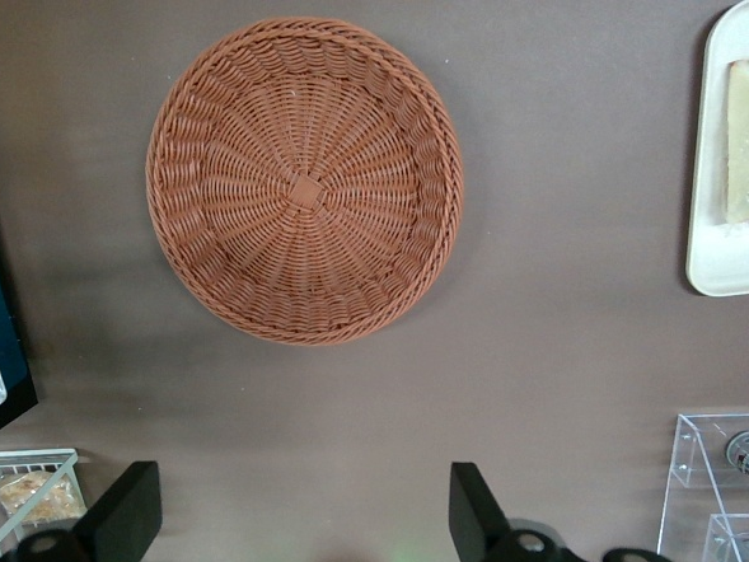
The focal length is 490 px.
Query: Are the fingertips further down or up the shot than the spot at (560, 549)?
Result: The fingertips are further up in the shot.
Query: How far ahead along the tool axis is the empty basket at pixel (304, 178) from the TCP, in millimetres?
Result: 349 millimetres forward.
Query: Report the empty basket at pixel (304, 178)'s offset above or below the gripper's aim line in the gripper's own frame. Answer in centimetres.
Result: Shift 12.8 centimetres up.
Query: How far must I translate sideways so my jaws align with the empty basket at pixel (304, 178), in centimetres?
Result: 2.6 centimetres to the left or so.
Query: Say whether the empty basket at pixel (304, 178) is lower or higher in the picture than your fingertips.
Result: The empty basket at pixel (304, 178) is higher in the picture.
